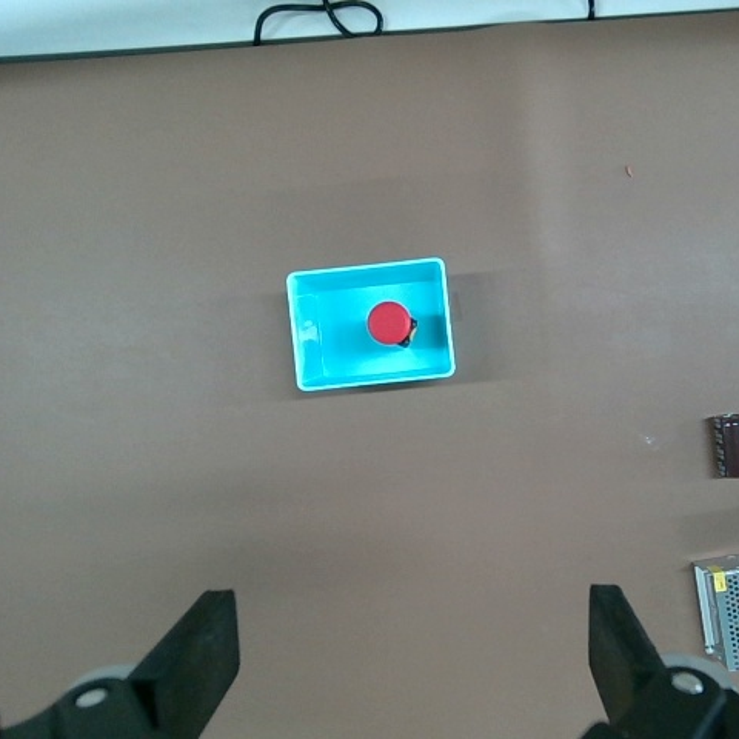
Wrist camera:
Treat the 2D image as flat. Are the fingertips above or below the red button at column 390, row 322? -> Below
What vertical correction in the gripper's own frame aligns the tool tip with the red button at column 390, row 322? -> Up 7.7 cm
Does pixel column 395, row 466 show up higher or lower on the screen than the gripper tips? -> Higher
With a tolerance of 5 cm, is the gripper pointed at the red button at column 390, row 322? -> No
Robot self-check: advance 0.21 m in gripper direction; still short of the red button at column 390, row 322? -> Yes
